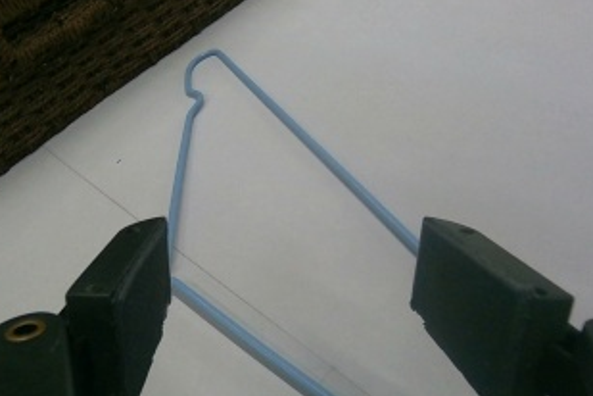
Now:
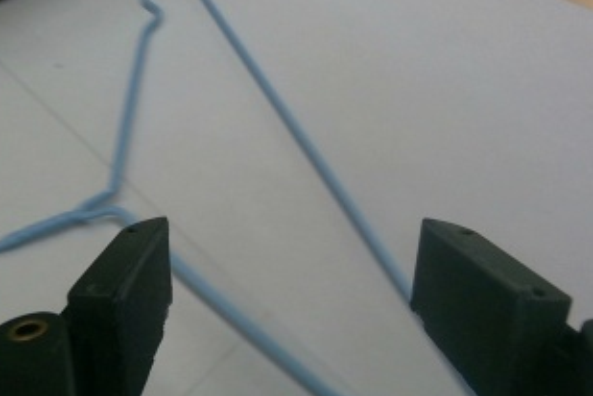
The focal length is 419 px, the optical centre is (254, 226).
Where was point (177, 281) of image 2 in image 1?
[233, 344]
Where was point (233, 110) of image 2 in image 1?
[275, 166]
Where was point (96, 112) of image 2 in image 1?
[151, 193]
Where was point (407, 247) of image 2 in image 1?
hidden
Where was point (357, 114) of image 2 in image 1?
[404, 143]
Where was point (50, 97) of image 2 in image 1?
[112, 188]
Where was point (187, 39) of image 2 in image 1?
[227, 113]
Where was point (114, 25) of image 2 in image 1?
[163, 117]
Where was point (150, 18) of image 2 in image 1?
[194, 103]
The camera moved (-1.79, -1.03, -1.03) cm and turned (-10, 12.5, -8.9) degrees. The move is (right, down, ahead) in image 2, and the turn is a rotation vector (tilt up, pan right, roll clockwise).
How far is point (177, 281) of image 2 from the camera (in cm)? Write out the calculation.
In image 1: (233, 344)
Lens distortion: small
Corrected for the turn = (233, 344) rotated by (10, -12.5, 8.9) degrees = (128, 259)
Disparity in x = 128 - 177 = -49 px
Pixels from centre = 128 - 254 = -126 px
Depth = (focal length * move right - pixels from centre * move ahead) / disparity = (419 * (-1.79) - (-126) * (-1.03)) / (-49) = (-750.01 - 129.78) / (-49) = -879.79 / (-49) = 18.0 cm
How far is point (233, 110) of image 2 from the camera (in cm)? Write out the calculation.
In image 1: (275, 166)
Lens distortion: small
Corrected for the turn = (275, 166) rotated by (10, -12.5, 8.9) degrees = (198, 85)
Disparity in x = 198 - 233 = -35 px
Pixels from centre = 198 - 254 = -56 px
Depth = (focal length * move right - pixels from centre * move ahead) / disparity = (419 * (-1.79) - (-56) * (-1.03)) / (-35) = (-750.01 - 57.68) / (-35) = -807.69 / (-35) = 23.1 cm
